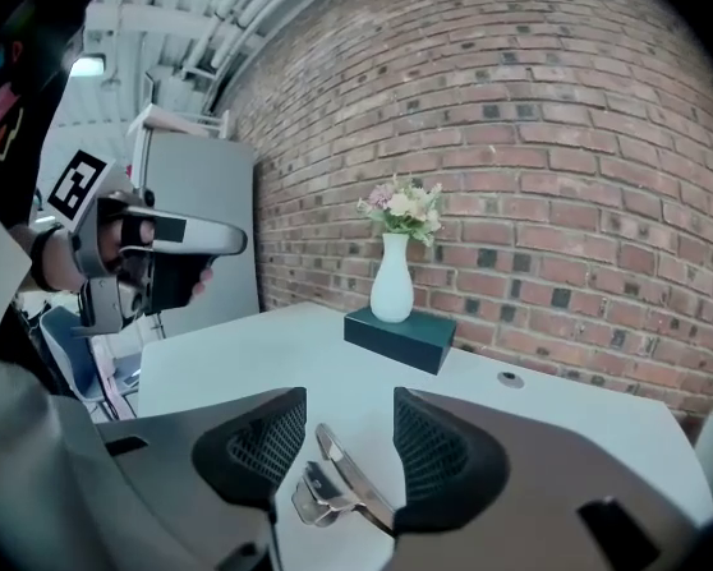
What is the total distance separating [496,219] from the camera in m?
0.380

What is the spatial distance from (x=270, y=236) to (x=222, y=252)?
0.903 m

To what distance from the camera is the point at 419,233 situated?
0.393 meters

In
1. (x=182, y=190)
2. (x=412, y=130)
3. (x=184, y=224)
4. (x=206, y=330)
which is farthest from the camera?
(x=182, y=190)

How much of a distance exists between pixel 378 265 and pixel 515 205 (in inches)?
15.38

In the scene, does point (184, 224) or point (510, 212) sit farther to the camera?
point (510, 212)

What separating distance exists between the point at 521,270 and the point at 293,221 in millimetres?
829

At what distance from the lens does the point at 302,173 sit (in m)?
0.731

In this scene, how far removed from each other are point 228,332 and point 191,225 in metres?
0.493

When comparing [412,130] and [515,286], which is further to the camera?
[412,130]

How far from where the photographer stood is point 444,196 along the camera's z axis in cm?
44.2

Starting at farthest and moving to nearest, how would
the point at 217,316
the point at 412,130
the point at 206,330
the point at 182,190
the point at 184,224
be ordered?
the point at 217,316 > the point at 182,190 > the point at 206,330 > the point at 412,130 > the point at 184,224

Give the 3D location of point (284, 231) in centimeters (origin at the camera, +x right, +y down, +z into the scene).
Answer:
(-34.1, -25.9, 86.8)

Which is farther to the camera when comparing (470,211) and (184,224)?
(470,211)

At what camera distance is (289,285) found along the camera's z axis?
0.907 meters

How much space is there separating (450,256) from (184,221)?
1.656 feet

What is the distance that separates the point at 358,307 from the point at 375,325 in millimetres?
229

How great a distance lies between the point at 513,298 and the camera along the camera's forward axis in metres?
0.381

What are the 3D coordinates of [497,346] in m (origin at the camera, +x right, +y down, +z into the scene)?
(0.353, 0.148, 0.411)

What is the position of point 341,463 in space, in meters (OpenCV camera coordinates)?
(-0.015, 0.209, 0.176)

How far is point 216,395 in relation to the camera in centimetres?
26.4

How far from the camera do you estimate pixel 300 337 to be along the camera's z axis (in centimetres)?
50.7

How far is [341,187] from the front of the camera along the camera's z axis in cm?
62.4
